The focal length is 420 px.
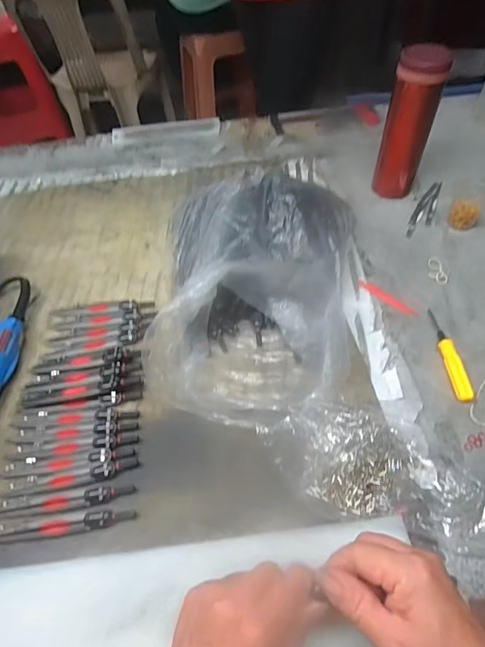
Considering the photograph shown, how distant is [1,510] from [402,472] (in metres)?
0.36

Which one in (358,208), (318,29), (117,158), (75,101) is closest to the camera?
(358,208)

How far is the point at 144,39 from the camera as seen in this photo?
1.83m

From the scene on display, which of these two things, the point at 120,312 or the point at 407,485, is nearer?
the point at 407,485

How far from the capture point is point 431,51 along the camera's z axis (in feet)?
1.65

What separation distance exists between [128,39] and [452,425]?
1530 millimetres

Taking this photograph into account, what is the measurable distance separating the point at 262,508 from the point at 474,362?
0.27 m

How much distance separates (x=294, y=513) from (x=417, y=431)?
0.15 m

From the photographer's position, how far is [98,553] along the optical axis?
13.51 inches

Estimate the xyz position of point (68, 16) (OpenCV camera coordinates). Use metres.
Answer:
(-0.543, -0.957, 1.296)

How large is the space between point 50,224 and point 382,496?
58.0 cm

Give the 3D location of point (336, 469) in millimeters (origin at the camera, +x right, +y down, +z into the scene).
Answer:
(84, 130, 370)

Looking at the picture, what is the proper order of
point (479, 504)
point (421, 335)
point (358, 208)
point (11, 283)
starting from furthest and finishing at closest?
point (358, 208) > point (11, 283) > point (421, 335) > point (479, 504)

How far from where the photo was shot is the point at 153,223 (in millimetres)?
621

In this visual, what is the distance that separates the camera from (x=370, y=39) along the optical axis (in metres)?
2.35

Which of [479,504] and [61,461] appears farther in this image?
[61,461]

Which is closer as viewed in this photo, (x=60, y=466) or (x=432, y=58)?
(x=60, y=466)

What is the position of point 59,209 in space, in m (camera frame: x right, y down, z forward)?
(-0.287, -0.178, 0.653)

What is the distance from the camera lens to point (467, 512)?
13.83 inches

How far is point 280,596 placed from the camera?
252mm

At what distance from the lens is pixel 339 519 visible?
342 mm

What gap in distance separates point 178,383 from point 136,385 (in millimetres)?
48

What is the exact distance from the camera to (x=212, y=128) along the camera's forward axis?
762 mm
